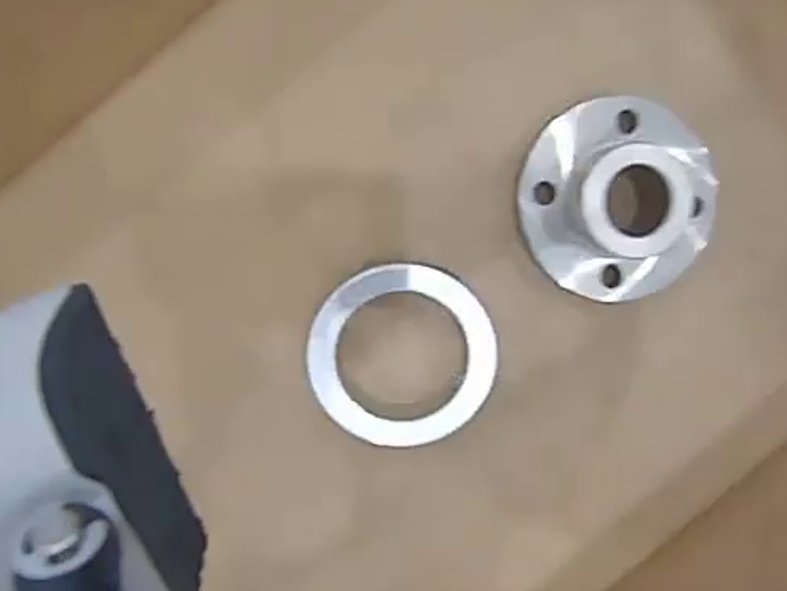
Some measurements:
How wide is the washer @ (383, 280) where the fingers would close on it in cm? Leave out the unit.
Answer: 5.0
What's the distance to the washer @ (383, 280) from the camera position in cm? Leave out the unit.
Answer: 19.9
